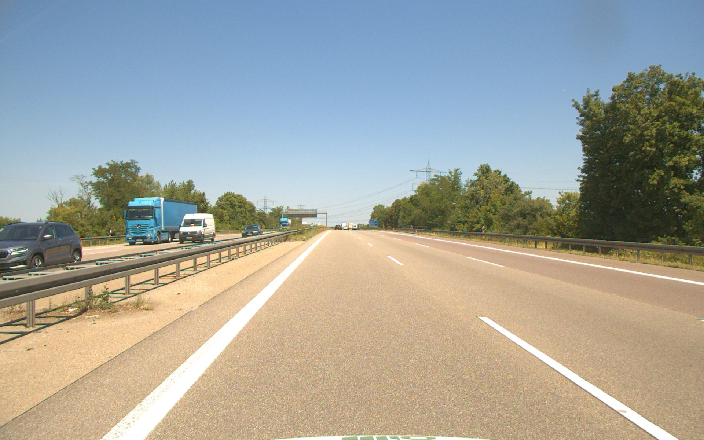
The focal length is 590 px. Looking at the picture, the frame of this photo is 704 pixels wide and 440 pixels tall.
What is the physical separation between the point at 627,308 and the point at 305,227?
63438mm

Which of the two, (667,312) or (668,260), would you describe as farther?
(668,260)

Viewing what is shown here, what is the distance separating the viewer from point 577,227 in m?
41.1

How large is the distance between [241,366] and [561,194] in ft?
150

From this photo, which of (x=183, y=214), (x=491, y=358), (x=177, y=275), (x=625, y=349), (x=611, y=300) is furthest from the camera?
(x=183, y=214)

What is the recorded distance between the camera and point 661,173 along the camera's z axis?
31.3 meters

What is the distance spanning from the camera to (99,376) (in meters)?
5.79

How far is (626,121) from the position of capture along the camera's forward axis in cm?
3414

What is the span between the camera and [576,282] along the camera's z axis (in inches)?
628

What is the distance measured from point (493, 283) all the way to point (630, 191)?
22808 mm

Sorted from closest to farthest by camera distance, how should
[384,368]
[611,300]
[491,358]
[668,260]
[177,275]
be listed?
[384,368] → [491,358] → [611,300] → [177,275] → [668,260]

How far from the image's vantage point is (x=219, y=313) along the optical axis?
9850 mm

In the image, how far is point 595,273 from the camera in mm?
18653

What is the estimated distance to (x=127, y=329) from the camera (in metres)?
8.37

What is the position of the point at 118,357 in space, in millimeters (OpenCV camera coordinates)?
(-2698, 1514, 6666)

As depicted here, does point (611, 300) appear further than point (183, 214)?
No

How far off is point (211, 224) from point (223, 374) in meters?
49.6

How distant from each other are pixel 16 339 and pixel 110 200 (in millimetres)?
74789

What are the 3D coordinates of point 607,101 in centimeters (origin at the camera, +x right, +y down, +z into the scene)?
(1530, -670, 3629)

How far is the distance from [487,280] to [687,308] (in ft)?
18.8

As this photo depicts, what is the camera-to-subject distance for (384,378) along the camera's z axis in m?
5.87

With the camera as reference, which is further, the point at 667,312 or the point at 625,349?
the point at 667,312

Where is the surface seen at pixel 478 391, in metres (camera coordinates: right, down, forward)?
(1.12, 1.54, 5.49)
